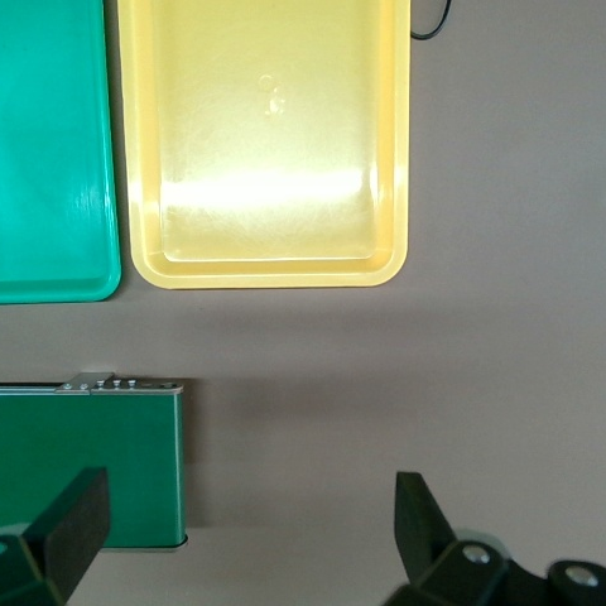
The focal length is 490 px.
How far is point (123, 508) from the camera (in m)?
0.457
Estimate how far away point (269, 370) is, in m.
0.508
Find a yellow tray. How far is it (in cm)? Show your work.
Location: (267, 107)
Opposite edges: (126, 143), (407, 143)
Apparent size = 407 - 126 = 281 px
Actual size ≈ 26.4 cm
Distance = focal length * actual size / apparent size = 490 * 26.4 / 281 = 46.0 cm
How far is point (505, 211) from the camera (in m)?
0.487
